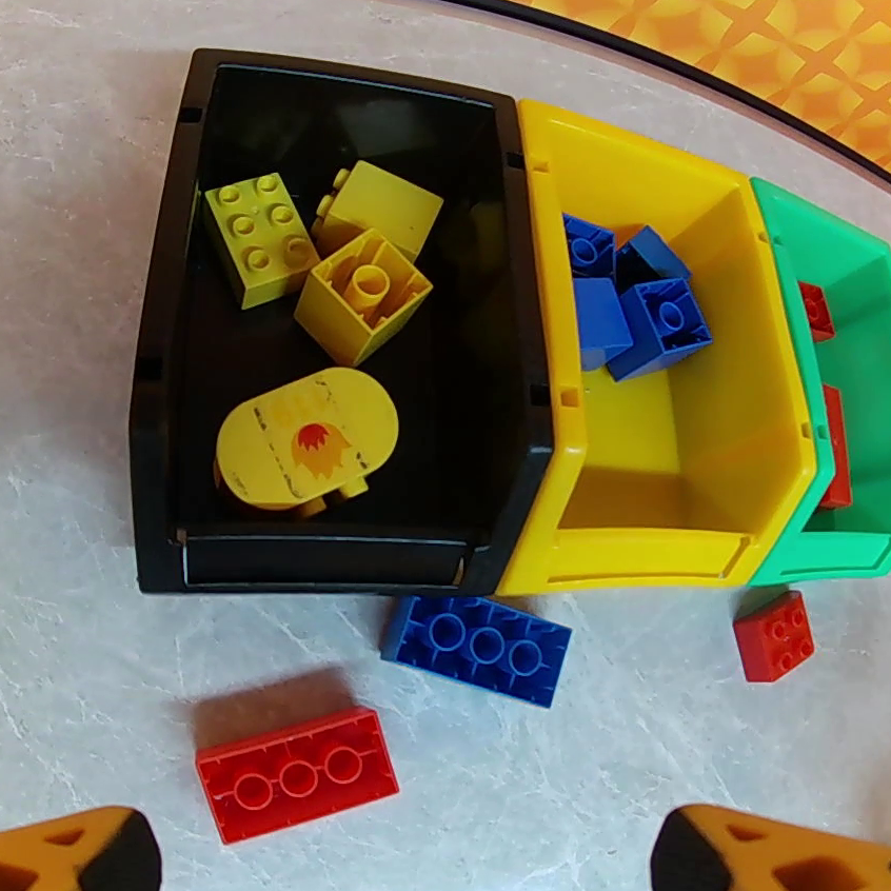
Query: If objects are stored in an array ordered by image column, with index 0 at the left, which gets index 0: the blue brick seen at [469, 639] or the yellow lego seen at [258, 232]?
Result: the yellow lego
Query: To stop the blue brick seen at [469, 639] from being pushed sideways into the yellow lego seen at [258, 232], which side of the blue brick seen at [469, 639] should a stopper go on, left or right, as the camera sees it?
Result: left
